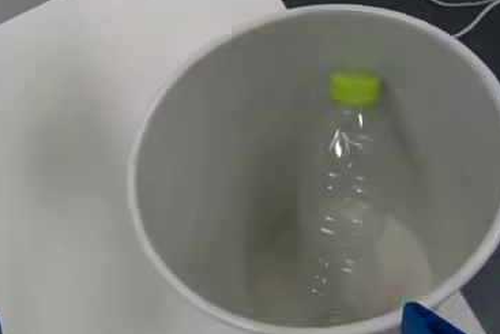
(1) Does a 1 cm opening suffice to grasp the lime-green screw cap across its width?
[a] No
[b] Yes
Solution: [a] No
